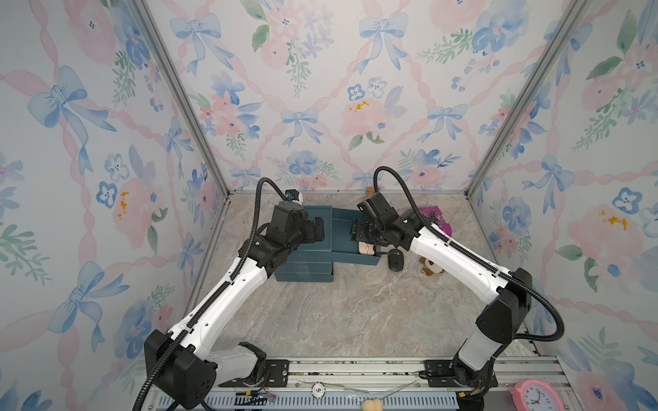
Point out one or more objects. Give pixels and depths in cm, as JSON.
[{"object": "aluminium base rail", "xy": [402, 377], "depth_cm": 76.7}]
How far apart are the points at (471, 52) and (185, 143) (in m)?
1.03
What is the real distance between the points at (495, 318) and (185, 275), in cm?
96.6
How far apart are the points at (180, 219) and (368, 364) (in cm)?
79.9
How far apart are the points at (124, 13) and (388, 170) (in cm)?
81.0
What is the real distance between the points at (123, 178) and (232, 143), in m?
0.49
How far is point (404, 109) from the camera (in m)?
0.96
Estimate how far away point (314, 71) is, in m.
0.86
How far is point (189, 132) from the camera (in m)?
0.98
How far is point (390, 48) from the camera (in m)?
0.81
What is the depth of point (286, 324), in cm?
85.1
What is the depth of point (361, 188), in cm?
125.9
